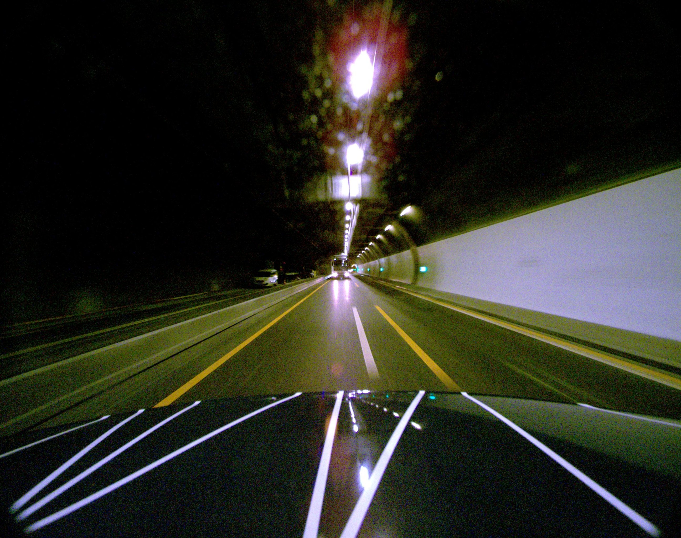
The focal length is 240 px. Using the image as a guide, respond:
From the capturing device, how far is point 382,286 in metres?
20.6

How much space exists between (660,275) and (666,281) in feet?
0.49

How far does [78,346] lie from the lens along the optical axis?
5.81 metres

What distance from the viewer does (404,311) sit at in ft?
29.6

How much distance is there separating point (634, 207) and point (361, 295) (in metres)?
11.5

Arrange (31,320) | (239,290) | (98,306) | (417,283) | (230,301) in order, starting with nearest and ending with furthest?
(31,320) → (98,306) → (230,301) → (417,283) → (239,290)

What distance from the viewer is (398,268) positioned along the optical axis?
2638 centimetres

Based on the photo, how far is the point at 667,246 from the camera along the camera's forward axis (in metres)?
4.42

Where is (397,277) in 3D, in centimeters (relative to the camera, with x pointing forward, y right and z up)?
(2627, 613, -58)

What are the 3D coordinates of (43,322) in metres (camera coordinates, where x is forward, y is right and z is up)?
(8.45, -10.55, -1.80)

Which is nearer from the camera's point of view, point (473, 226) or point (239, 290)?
point (473, 226)

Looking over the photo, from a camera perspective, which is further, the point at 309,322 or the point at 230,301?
the point at 230,301

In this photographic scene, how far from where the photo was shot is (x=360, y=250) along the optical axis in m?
49.4

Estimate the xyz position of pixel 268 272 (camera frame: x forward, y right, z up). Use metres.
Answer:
(24.31, -7.43, -0.04)

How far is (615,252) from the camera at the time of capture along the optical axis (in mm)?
5273

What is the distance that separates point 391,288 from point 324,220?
16.1 metres

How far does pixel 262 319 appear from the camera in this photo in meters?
8.40

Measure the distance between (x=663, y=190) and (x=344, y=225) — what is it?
29.7 m

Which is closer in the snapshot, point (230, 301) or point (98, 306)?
point (98, 306)

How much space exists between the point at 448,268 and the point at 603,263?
8.27 metres

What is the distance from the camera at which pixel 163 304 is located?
13.0m

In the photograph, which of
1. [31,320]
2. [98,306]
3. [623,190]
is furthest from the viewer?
[98,306]

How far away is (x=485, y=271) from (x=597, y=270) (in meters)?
4.48
